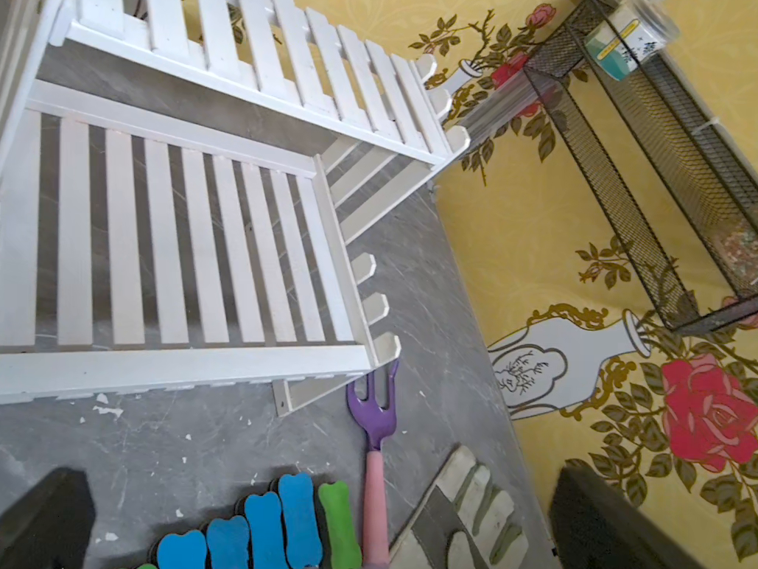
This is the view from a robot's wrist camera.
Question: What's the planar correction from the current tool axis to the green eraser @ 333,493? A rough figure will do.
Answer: 1 inch to the right, then 14 inches down

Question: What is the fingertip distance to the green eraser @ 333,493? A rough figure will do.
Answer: approximately 17 inches

